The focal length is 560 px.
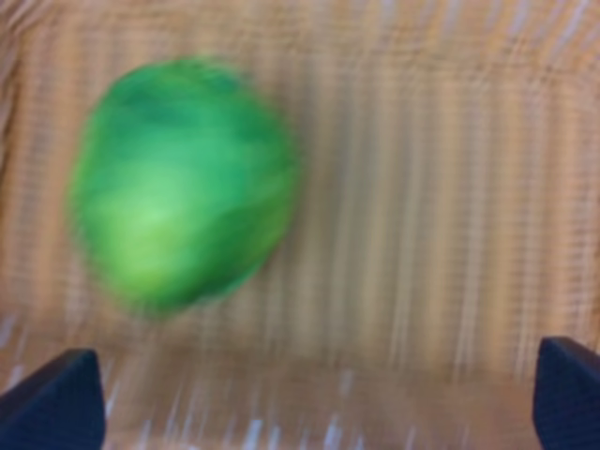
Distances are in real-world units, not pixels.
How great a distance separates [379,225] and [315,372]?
0.203ft

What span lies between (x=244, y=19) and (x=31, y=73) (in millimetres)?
83

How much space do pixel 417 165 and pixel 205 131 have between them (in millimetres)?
96

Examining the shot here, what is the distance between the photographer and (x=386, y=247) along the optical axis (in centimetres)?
22.2

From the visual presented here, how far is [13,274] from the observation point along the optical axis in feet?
0.685

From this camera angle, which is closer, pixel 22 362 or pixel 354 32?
pixel 22 362

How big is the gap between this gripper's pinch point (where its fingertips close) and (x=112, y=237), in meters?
0.081

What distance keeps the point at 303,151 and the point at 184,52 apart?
0.197 ft

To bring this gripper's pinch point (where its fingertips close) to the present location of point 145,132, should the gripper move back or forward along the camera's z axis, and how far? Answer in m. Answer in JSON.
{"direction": "forward", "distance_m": 0.046}

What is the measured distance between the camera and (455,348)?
221mm

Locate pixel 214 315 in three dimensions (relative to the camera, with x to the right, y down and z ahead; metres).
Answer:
(-0.032, 0.033, 0.214)

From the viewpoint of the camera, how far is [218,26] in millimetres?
221

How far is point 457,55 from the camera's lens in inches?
8.97

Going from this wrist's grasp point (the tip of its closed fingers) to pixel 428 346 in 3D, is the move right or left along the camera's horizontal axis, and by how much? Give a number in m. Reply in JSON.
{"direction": "right", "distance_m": 0.046}

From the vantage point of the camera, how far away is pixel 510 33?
217 mm

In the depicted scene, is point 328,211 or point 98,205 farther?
point 328,211

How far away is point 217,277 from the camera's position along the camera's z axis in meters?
0.175

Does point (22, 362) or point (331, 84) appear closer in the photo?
point (22, 362)

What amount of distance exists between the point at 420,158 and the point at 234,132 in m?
0.089

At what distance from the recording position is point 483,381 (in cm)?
22.0

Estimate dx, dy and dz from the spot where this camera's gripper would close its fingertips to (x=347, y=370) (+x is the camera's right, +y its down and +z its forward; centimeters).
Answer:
(1.4, 2.3, 9.4)

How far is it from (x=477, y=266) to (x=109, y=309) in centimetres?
14.3

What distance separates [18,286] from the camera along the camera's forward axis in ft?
0.684

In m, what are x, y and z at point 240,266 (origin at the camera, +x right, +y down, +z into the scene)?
(-0.018, 0.012, 0.179)

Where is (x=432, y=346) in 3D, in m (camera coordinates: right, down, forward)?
(0.052, 0.046, 0.221)
